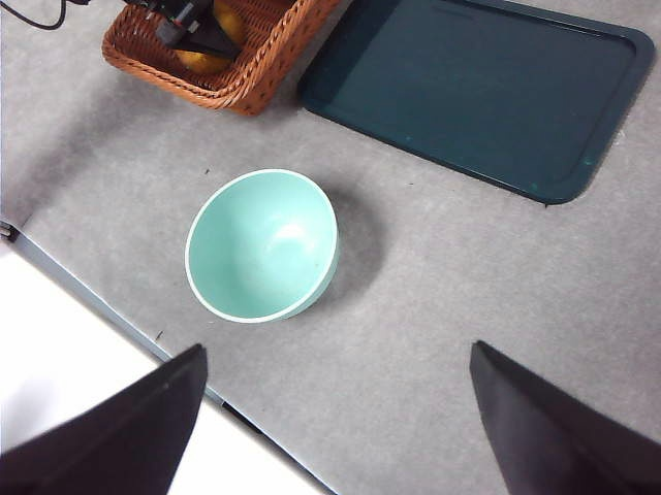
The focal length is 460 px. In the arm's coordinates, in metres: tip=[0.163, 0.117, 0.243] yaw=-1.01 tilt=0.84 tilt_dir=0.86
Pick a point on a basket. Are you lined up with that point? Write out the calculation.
Basket: at (271, 72)
Where the gripper would land if lowered straight down: (439, 418)
Gap right in the picture ~ -0.119 m
Gap up in the picture ~ 0.291 m
Picture right, in the arm's axes = (cos(yaw), sin(yaw)) = (cos(-1.01), sin(-1.01)) = (0.532, -0.847)
Picture up, in the arm's axes = (-sin(yaw), cos(yaw)) = (0.847, 0.532)
Move = gap right * picture right + gap up * picture up = -0.119 * (0.532, -0.847) + 0.291 * (0.847, 0.532) = (0.183, 0.256) m
New position = tip + move = (0.163, 0.117) + (0.183, 0.256) = (0.346, 0.373) m
Distance to move = sqrt(0.183**2 + 0.256**2) = 0.315 m
Lined up (within 0.02 m)? 0.315 >= 0.02, so no
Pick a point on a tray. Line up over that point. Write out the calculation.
Tray: at (484, 89)
Where the gripper would land if lowered straight down: (439, 418)
Gap right in the picture ~ 0.060 m
Gap up in the picture ~ 0.257 m
Picture right, in the arm's axes = (cos(yaw), sin(yaw)) = (cos(-1.01), sin(-1.01)) = (0.532, -0.847)
Picture up, in the arm's axes = (-sin(yaw), cos(yaw)) = (0.847, 0.532)
Move = gap right * picture right + gap up * picture up = 0.060 * (0.532, -0.847) + 0.257 * (0.847, 0.532) = (0.250, 0.086) m
New position = tip + move = (0.163, 0.117) + (0.250, 0.086) = (0.413, 0.203) m
Distance to move = sqrt(0.250**2 + 0.086**2) = 0.264 m
Lined up before moving (within 0.02 m)? 0.264 >= 0.02, so no
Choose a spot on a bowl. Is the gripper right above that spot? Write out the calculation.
Bowl: at (263, 244)
Where the gripper would land if lowered straight down: (439, 418)
Gap right in the picture ~ -0.133 m
Gap up in the picture ~ 0.138 m
Picture right, in the arm's axes = (cos(yaw), sin(yaw)) = (cos(-1.01), sin(-1.01)) = (0.532, -0.847)
Picture up, in the arm's axes = (-sin(yaw), cos(yaw)) = (0.847, 0.532)
Move = gap right * picture right + gap up * picture up = -0.133 * (0.532, -0.847) + 0.138 * (0.847, 0.532) = (0.046, 0.186) m
New position = tip + move = (0.163, 0.117) + (0.046, 0.186) = (0.209, 0.303) m
Distance to move = sqrt(0.046**2 + 0.186**2) = 0.192 m
Lined up (within 0.02 m)? 0.192 >= 0.02, so no
